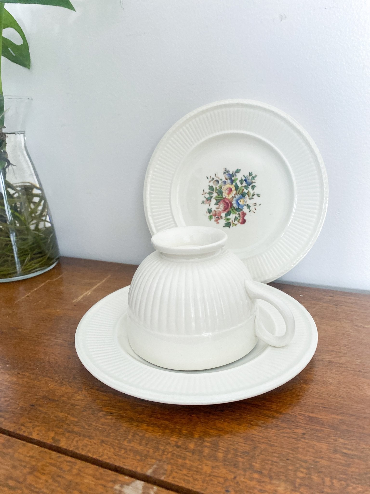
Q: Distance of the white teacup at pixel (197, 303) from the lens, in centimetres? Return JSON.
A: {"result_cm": 29.9}
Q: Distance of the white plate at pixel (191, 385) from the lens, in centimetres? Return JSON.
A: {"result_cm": 28.5}
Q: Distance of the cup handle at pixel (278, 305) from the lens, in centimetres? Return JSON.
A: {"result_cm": 30.4}
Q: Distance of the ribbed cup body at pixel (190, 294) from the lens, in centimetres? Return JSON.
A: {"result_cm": 30.0}
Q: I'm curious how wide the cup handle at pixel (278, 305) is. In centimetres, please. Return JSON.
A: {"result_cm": 2.4}
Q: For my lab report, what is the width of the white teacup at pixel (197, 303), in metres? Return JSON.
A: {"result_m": 0.112}
